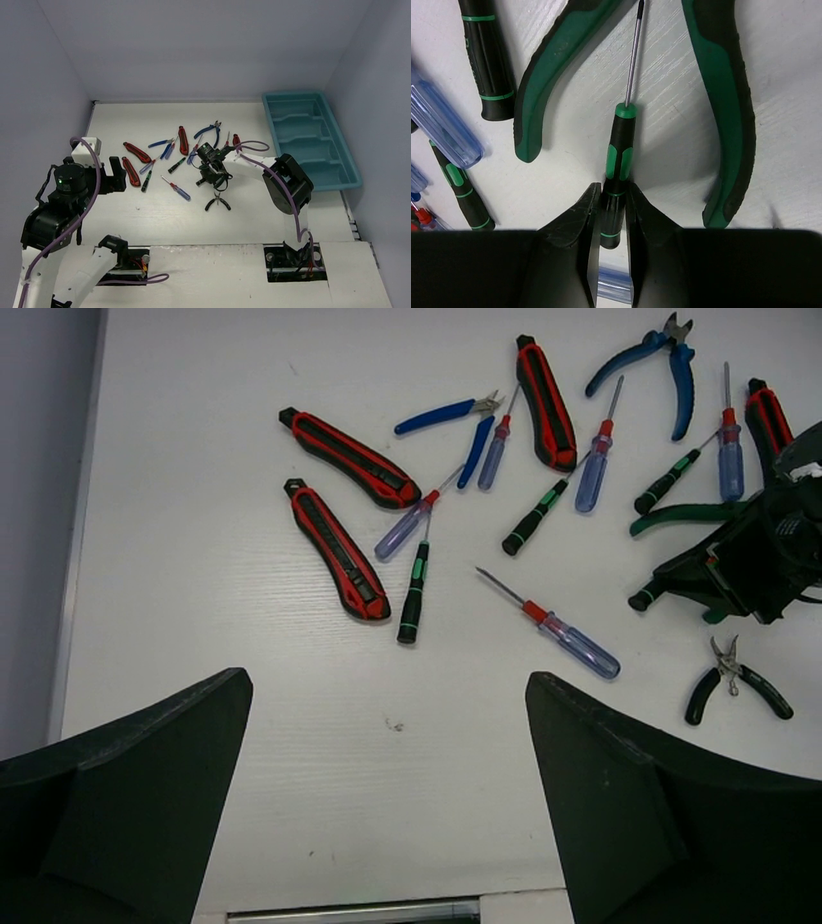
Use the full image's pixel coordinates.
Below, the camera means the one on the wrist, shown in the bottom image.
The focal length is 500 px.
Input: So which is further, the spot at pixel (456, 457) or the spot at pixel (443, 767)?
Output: The spot at pixel (456, 457)
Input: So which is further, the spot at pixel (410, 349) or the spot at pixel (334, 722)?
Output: The spot at pixel (410, 349)
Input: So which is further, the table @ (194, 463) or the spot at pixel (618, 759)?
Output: The table @ (194, 463)
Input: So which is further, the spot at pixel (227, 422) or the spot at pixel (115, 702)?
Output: The spot at pixel (227, 422)
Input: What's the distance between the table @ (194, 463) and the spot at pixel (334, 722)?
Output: 286 mm
